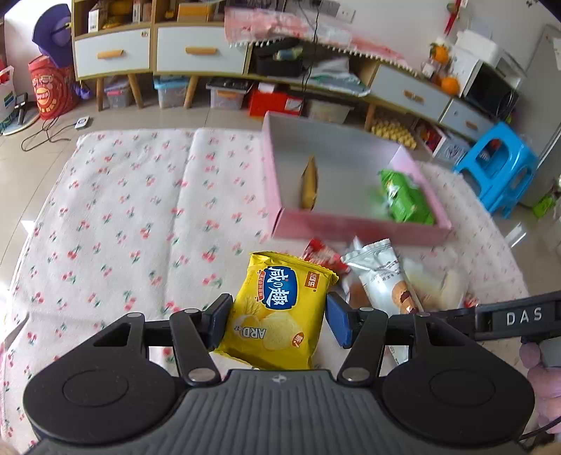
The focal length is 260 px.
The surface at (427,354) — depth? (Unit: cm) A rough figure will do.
6
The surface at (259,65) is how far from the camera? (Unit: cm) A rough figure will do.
85
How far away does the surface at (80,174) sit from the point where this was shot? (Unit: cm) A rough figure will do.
27
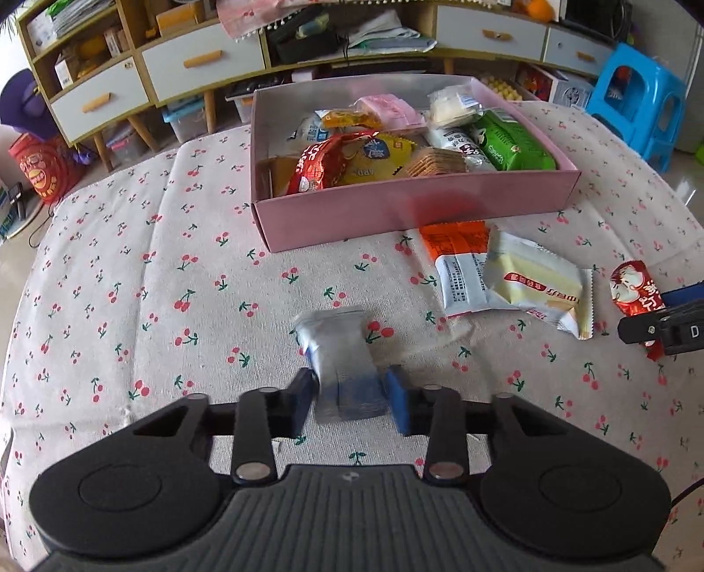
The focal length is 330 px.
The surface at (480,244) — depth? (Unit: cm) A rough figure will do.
20
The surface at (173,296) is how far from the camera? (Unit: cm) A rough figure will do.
20
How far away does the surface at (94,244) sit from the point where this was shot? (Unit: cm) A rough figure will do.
24
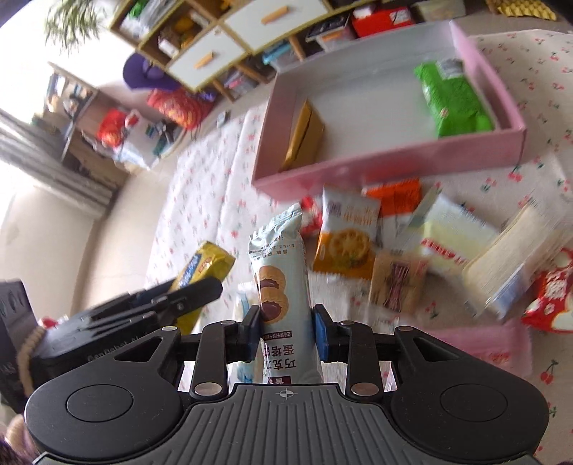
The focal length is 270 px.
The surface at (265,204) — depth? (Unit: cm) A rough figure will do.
30
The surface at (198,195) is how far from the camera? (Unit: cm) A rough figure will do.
41
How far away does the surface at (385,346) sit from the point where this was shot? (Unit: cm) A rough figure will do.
8
